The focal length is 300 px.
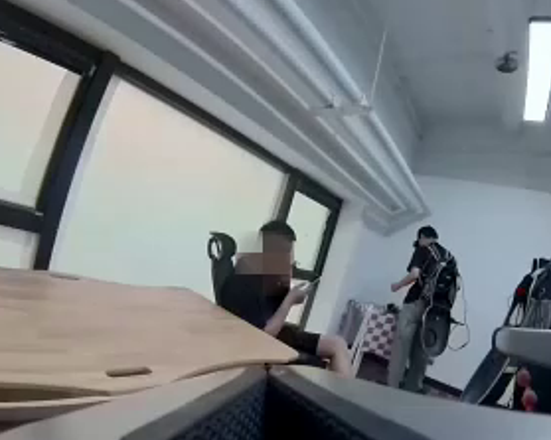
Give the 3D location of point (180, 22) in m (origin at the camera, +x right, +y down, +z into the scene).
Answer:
(-0.429, -0.910, 1.186)

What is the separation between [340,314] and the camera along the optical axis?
3225mm

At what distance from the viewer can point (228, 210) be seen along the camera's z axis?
6.862 ft

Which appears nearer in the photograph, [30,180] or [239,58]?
[30,180]

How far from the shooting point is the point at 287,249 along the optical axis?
1504mm

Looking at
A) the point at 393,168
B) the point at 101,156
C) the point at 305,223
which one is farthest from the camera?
the point at 305,223

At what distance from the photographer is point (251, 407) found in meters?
0.091

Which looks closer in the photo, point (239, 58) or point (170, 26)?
point (170, 26)

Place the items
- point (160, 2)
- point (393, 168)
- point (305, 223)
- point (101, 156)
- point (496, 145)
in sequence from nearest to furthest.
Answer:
point (160, 2), point (101, 156), point (393, 168), point (305, 223), point (496, 145)

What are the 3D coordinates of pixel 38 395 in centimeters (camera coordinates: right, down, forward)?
(-45.7, 34.2, 43.2)

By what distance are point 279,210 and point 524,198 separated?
2.848 metres

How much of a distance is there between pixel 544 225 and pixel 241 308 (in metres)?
3.405

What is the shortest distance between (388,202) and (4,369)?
3.586 metres

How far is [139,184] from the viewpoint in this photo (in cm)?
154.8

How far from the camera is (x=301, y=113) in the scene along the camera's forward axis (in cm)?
186.6

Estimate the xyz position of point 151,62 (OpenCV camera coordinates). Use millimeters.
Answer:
(-585, -753, 1252)

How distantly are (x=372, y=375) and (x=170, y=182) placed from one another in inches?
113.14

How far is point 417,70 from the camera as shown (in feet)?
9.100

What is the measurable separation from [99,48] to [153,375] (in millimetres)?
1450

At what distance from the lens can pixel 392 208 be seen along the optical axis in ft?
11.879

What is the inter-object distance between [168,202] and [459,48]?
2.786 meters

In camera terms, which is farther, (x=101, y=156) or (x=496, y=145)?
(x=496, y=145)

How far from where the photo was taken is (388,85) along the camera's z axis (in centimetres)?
282.5
